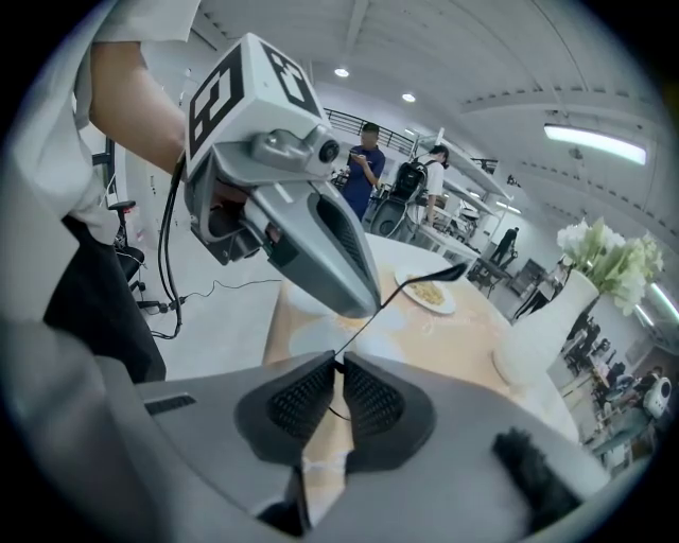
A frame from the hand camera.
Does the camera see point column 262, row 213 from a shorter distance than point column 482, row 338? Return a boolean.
True

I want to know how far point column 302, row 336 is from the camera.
Roughly 6.6 inches.

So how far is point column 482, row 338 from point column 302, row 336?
Around 13.3 inches, point to point.

